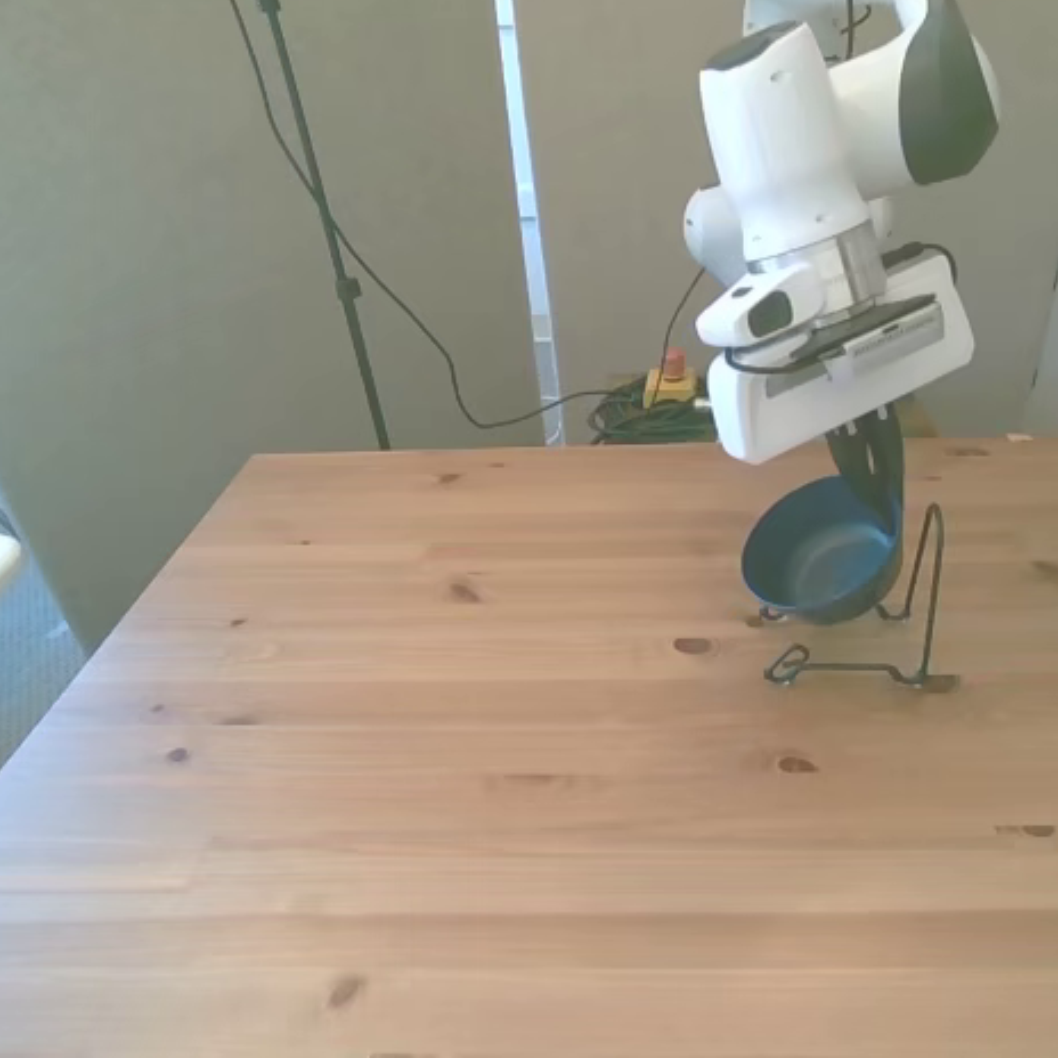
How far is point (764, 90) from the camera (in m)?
0.54
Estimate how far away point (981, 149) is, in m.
0.60
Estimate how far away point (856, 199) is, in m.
0.57
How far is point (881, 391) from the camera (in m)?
0.62
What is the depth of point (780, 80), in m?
0.54
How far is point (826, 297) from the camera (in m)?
0.57
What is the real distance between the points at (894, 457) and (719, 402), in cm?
14.2
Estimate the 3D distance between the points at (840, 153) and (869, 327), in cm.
11.7
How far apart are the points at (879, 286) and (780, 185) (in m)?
0.09
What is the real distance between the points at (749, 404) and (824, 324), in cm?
7.4
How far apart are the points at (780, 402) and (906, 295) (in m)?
0.12
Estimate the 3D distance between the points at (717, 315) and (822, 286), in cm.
7.0
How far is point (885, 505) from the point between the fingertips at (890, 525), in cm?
2.5
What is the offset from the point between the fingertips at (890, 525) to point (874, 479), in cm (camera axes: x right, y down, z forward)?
-1.8, -3.3, -2.5
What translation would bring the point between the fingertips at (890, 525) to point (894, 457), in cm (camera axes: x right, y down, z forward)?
-0.3, -5.0, -2.3
